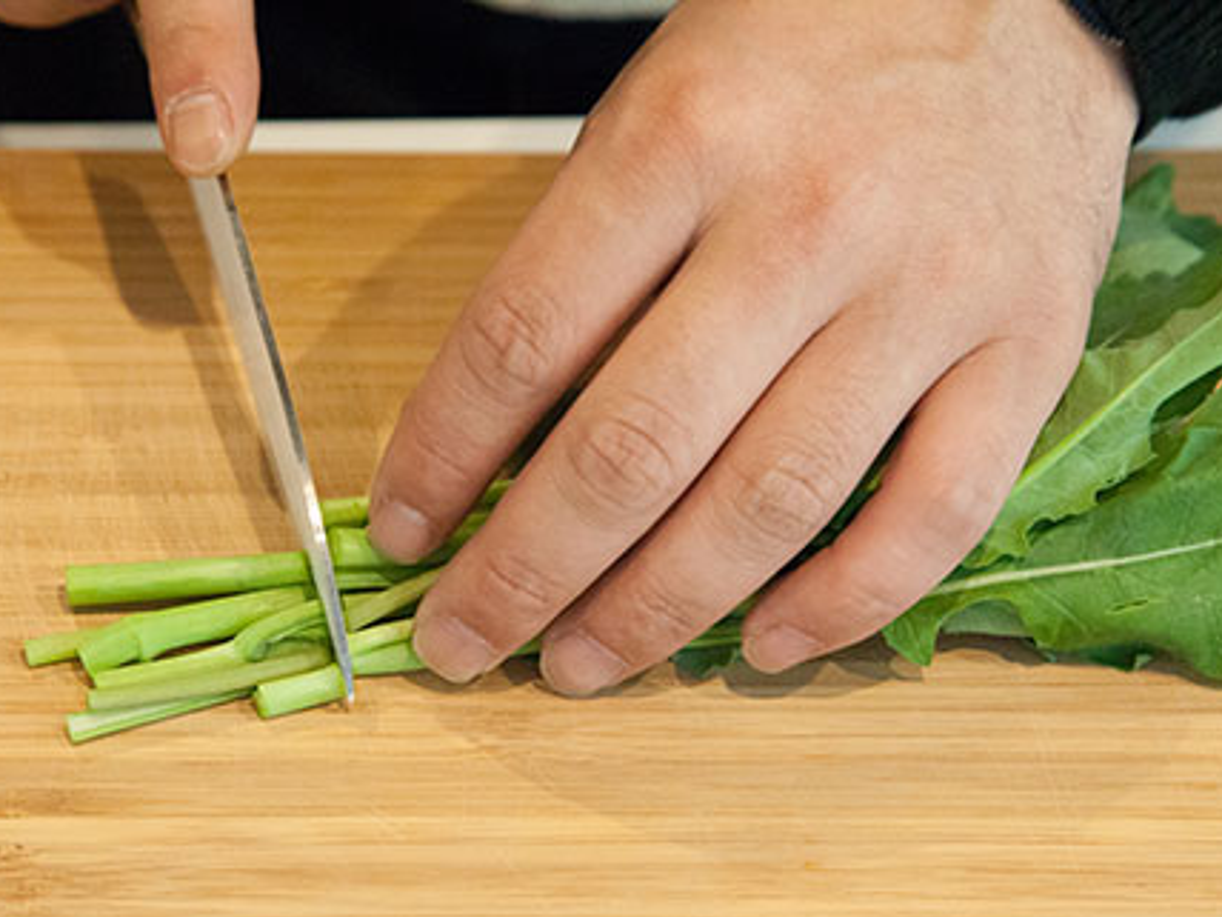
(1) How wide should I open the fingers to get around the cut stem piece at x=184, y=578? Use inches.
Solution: Approximately 0.3 in
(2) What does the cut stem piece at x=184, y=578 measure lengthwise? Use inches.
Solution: Approximately 2.0 in
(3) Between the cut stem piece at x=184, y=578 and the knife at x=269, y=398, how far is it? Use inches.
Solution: Approximately 1.7 in
